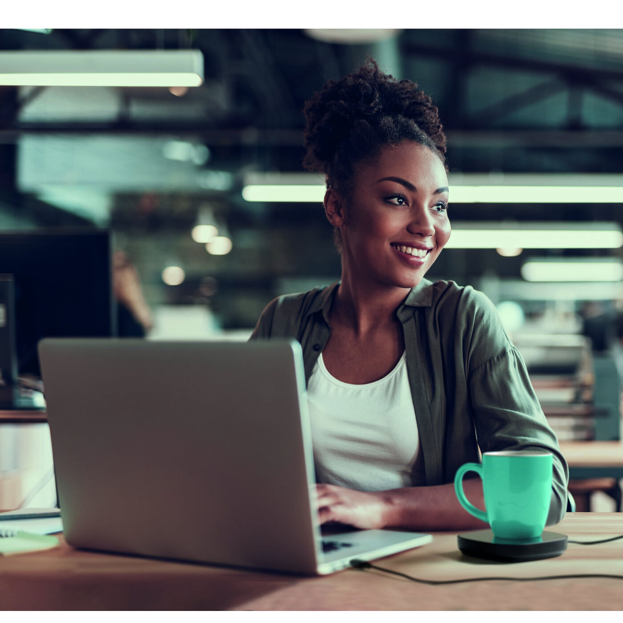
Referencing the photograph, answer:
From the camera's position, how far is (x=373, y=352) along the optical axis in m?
1.38

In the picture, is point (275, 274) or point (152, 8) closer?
point (152, 8)

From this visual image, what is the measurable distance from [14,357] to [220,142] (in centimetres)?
622

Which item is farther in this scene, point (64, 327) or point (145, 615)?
point (64, 327)

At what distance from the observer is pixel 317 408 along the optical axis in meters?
1.33

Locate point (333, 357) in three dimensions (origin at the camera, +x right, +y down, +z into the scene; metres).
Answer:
(0.04, 0.09, 1.41)

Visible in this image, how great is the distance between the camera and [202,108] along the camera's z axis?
286 inches

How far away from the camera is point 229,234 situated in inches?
328

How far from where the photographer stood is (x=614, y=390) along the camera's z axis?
8.39 feet

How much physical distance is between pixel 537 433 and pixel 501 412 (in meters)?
0.06

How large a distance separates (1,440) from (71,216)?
6079 millimetres

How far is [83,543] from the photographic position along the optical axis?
0.94 meters

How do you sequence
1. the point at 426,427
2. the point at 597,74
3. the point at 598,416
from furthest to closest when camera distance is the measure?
the point at 597,74 → the point at 598,416 → the point at 426,427

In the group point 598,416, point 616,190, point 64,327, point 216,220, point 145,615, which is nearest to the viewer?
point 145,615

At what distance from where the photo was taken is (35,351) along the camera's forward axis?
2.25 m

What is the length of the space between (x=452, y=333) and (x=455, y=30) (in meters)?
5.85

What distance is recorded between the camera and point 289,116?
7.73m

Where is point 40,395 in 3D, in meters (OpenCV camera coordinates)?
(-0.96, 0.30, 2.58)

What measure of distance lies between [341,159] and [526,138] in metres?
5.92

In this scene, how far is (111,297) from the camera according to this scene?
86.0 inches

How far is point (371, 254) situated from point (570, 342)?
7.70 metres

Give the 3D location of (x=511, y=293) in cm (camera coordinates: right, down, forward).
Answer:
(249, -22, 903)
